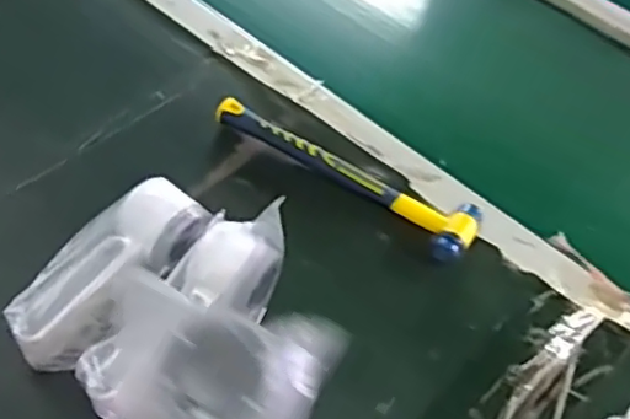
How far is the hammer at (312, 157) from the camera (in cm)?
62.6
